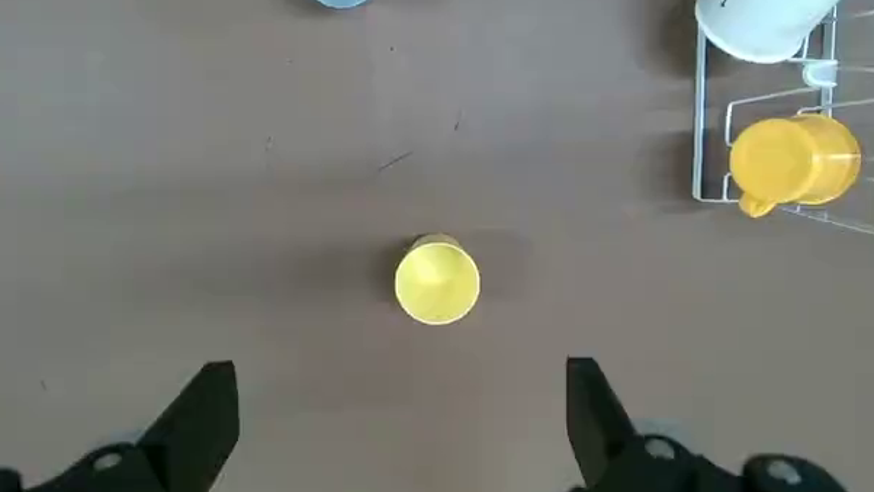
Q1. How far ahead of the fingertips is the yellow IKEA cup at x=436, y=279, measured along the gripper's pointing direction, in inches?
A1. ~14.5 inches

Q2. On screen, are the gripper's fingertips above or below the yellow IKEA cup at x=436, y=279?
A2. below

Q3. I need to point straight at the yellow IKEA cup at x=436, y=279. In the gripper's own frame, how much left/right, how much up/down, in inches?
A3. right: 0.2 inches; down: 3.8 inches

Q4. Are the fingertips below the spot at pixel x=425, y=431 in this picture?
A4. no

